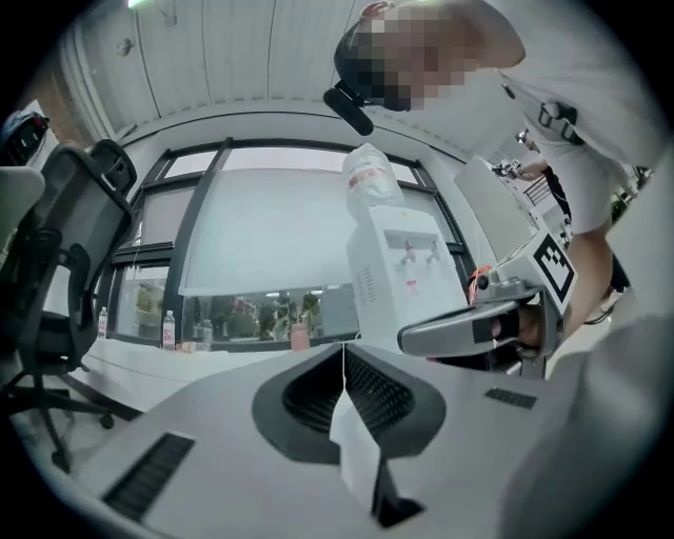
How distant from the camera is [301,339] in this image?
0.630 meters

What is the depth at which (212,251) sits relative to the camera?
39.49 inches

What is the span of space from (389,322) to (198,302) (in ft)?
3.881

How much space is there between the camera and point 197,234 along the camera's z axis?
1.009 metres

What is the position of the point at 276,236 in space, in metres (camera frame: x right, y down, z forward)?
(-0.474, -0.235, 1.153)

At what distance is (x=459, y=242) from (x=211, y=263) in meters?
2.315

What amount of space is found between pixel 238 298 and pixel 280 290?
29.1cm

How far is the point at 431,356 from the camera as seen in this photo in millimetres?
115

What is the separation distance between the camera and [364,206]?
61.5 centimetres

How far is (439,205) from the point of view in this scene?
67.30 inches

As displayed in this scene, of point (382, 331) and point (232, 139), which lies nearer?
point (382, 331)

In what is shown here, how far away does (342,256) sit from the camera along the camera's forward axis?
1210 millimetres

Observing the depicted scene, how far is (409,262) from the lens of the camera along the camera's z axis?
491 mm

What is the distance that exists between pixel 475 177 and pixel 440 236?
4.993 feet

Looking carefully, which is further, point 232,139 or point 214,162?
point 232,139

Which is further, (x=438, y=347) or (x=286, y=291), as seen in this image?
(x=286, y=291)

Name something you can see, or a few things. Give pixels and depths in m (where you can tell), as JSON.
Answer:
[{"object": "big window", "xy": [243, 311]}, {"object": "white blind", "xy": [275, 232], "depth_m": 1.164}, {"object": "boxy water dispenser", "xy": [405, 283]}]

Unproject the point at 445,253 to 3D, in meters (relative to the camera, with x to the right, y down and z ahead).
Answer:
(0.391, -0.051, 0.519)
